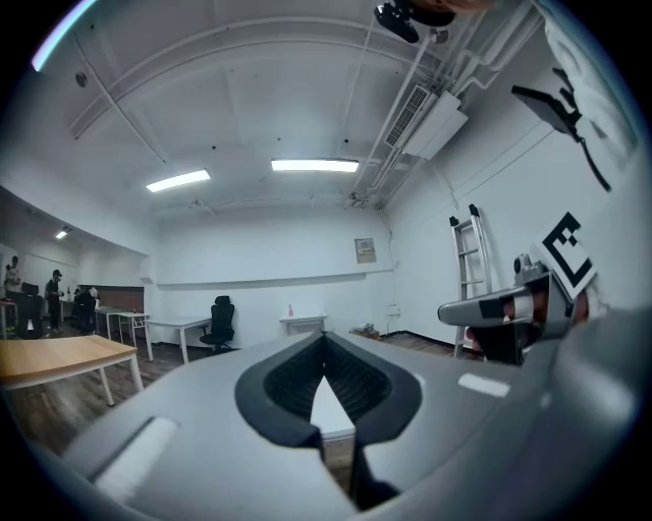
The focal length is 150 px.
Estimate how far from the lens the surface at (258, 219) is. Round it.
~2.9 m
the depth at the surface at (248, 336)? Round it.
~2.5 m
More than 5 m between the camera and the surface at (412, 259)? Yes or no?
No
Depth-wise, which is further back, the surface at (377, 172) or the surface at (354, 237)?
The surface at (354, 237)
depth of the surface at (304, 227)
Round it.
~3.0 m
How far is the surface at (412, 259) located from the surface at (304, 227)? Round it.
~2.1 m
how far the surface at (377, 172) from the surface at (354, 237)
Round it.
~1.3 m
